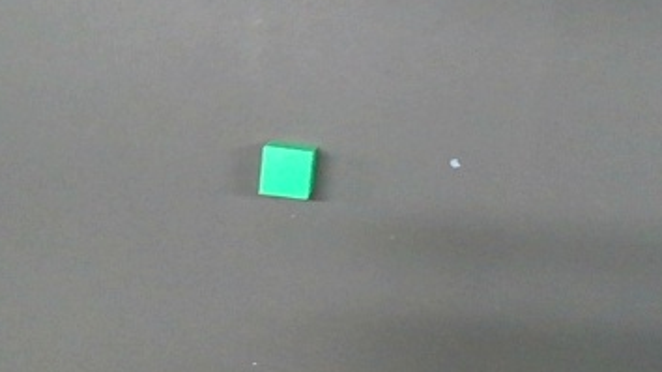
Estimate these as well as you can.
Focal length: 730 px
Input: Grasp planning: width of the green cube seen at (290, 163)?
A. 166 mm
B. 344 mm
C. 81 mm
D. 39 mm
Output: D. 39 mm
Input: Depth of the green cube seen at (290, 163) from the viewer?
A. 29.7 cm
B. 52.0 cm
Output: B. 52.0 cm
